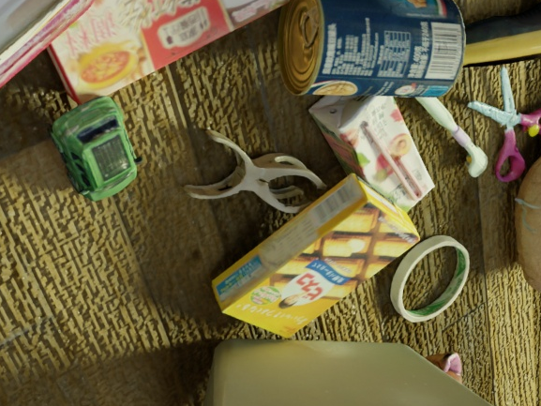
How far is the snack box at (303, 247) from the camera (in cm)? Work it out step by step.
Edges: (236, 318), (388, 202)
Physical size ≈ 14.5 cm
Size in the image = sqrt((388 - 236)^2 + (318 - 202)^2) = 191 px
Focal length ≈ 860 px
Depth = focal length * physical size / size in the image = 860 * 14.5 / 191 = 65.3 cm
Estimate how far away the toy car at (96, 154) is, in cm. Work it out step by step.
Edges: (79, 105), (117, 193)
Physical size ≈ 5.8 cm
Size in the image = sqrt((117 - 79)^2 + (193 - 105)^2) = 96 px
Depth = focal length * physical size / size in the image = 860 * 5.8 / 96 = 52.0 cm
